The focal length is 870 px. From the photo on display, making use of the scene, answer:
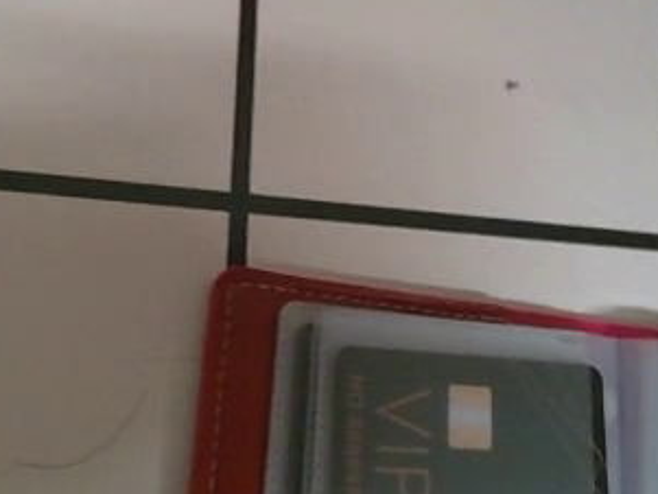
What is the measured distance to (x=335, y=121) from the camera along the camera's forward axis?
0.173 meters

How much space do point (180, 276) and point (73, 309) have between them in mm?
20

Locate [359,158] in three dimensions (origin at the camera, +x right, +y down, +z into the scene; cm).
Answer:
(0.6, -1.8, 17.3)

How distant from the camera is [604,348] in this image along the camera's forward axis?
17.8cm

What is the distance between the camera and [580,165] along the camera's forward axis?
189 mm

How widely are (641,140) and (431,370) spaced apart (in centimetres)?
7.6

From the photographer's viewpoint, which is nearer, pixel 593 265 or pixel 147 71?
pixel 147 71

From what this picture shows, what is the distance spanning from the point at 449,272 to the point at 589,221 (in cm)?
3.5

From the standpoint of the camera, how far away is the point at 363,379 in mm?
157

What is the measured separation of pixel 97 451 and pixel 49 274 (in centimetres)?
3.2

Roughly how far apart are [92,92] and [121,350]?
0.048 metres

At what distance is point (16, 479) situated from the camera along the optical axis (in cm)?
14.3

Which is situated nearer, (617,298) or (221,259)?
(221,259)

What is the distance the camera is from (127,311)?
15.4cm

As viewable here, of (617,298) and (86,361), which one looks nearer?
(86,361)

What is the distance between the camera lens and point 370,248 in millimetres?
170

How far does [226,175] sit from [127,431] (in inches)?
1.97

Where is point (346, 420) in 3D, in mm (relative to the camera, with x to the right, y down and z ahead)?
(3, 30, 154)

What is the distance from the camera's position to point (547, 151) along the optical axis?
187mm

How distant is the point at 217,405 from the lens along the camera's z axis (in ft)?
0.508

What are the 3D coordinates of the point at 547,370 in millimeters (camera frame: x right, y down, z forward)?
(40, 23, 166)
